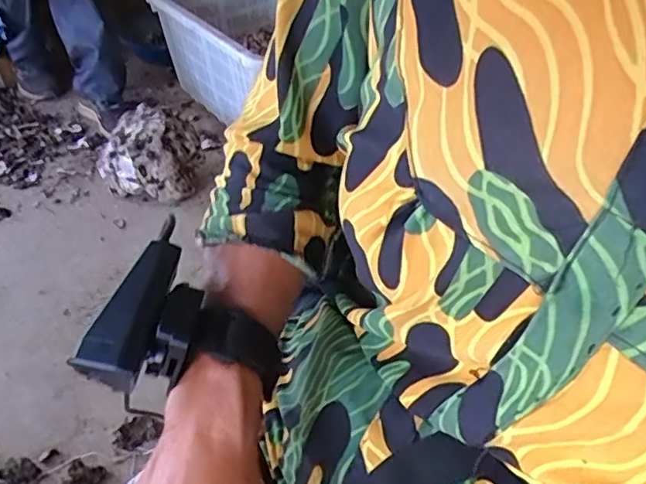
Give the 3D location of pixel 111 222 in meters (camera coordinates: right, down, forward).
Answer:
(-0.428, -0.040, 1.149)

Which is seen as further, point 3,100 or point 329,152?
point 3,100

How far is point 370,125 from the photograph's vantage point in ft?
0.772

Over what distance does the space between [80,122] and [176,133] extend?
45.6cm

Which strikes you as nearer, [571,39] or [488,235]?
[571,39]

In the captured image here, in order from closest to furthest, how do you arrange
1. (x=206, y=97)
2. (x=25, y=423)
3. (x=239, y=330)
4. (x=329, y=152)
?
(x=239, y=330)
(x=329, y=152)
(x=25, y=423)
(x=206, y=97)

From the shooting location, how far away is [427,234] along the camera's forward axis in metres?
0.211

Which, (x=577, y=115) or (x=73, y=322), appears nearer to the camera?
(x=577, y=115)

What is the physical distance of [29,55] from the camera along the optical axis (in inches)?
61.41

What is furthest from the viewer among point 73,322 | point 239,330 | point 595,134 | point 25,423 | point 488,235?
point 73,322

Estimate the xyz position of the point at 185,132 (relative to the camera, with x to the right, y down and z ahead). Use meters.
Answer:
(-0.284, -0.226, 1.179)

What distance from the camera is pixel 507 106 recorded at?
0.178 metres

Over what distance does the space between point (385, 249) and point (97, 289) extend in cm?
86.9

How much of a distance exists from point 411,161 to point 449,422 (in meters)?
0.107

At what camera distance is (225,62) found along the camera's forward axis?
1201 millimetres

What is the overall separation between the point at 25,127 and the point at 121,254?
618 millimetres

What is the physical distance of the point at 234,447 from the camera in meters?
0.256

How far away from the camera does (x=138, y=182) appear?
114.6cm

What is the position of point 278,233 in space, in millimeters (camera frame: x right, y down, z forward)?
(-25, -4, 314)

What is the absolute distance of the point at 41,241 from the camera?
3.618 feet

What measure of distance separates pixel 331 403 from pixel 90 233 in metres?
0.946

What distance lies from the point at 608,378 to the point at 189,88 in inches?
59.38

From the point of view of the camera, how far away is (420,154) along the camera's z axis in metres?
0.208
